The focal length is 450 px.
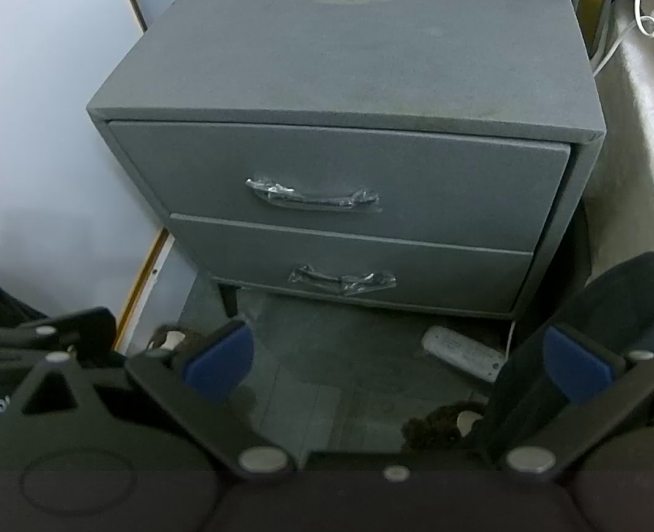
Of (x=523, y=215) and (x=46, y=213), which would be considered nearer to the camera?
(x=523, y=215)

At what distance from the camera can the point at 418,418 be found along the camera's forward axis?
725 mm

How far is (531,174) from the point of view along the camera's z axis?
0.360 meters

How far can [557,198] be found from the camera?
0.387 metres

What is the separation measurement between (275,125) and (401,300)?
1.154ft

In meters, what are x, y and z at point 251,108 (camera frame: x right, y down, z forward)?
(-0.068, -0.134, 0.375)

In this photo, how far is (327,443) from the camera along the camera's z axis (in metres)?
0.740

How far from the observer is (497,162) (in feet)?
1.175

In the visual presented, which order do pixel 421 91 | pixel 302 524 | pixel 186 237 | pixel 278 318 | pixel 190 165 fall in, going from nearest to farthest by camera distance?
pixel 302 524 → pixel 421 91 → pixel 190 165 → pixel 186 237 → pixel 278 318

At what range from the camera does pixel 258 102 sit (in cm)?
37.7

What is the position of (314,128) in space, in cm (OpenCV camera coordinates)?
(-1.3, -11.6, 37.5)

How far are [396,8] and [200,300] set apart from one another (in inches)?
26.54

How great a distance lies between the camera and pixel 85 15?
0.516 metres

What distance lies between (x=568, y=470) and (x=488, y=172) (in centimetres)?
35.6

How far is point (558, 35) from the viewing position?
361 mm

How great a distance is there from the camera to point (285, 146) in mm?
407

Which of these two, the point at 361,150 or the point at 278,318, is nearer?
the point at 361,150

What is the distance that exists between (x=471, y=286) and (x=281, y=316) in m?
0.402

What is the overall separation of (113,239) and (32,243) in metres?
0.171

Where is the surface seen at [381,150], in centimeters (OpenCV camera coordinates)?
(4.6, -9.9, 38.0)

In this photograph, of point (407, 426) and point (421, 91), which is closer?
point (421, 91)

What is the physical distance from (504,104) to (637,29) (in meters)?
0.252

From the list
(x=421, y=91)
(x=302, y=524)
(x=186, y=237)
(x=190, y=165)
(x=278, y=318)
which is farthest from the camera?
(x=278, y=318)
